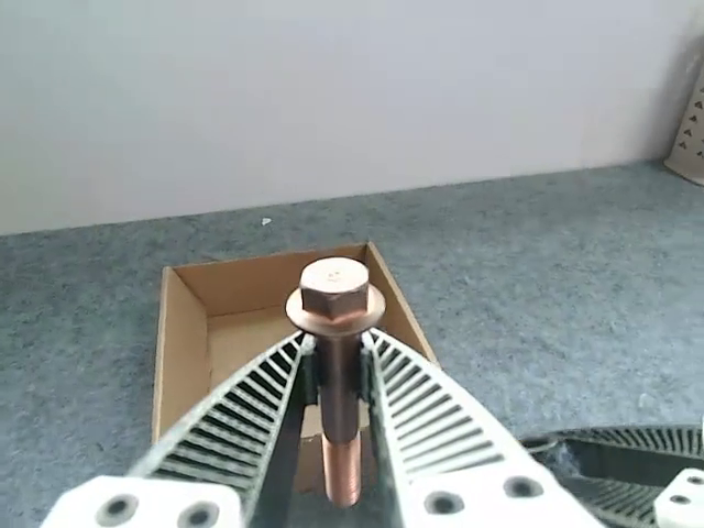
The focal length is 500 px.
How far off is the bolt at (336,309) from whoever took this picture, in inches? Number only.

3.9

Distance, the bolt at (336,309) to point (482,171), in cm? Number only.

49.1

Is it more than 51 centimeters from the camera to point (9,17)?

No

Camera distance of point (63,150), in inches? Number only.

16.8

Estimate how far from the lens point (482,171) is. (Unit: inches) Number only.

21.8

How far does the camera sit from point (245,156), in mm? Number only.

472

